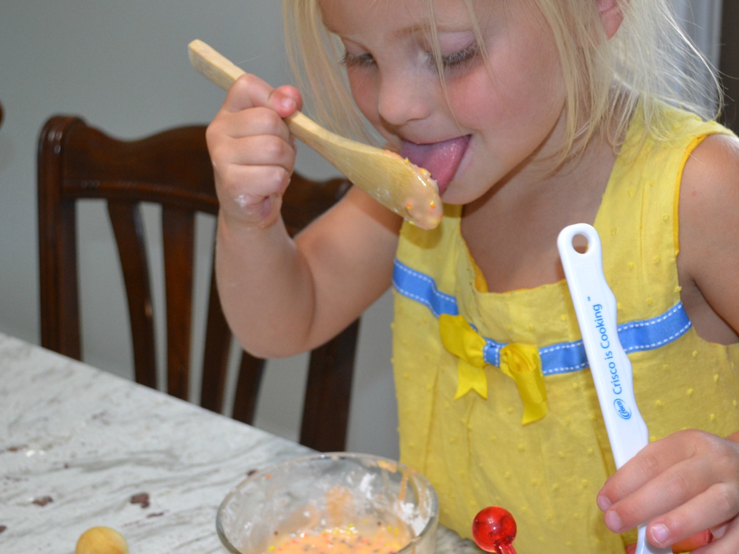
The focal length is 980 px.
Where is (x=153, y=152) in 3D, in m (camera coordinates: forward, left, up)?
(1.18, 0.26, 0.15)

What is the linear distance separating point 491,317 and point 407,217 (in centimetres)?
14

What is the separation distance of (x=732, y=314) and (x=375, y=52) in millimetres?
343

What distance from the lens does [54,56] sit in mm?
2344

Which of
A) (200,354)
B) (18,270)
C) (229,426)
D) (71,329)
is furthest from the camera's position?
(18,270)

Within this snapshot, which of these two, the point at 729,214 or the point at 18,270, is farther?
the point at 18,270

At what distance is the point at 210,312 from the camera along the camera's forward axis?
1128 millimetres

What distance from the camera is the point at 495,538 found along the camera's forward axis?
1.95 ft

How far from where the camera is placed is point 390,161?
72 centimetres

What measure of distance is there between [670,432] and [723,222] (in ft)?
0.62

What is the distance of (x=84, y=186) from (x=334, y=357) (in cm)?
44

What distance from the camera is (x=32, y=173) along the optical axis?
2523 mm

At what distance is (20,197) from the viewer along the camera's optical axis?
257 cm

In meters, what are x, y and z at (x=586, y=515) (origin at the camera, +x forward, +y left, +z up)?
(0.83, -0.18, -0.20)

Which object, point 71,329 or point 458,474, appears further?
point 71,329

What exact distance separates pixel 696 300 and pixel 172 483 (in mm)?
457

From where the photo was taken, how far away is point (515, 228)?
87cm

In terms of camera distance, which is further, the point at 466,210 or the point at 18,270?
the point at 18,270

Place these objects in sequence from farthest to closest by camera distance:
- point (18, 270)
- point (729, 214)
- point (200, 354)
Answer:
1. point (18, 270)
2. point (200, 354)
3. point (729, 214)

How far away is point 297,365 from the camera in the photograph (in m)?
2.07

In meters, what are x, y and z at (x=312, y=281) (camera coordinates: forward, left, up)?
(0.98, 0.06, 0.00)

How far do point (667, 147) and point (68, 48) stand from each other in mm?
1839

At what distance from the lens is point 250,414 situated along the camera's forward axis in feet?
3.63
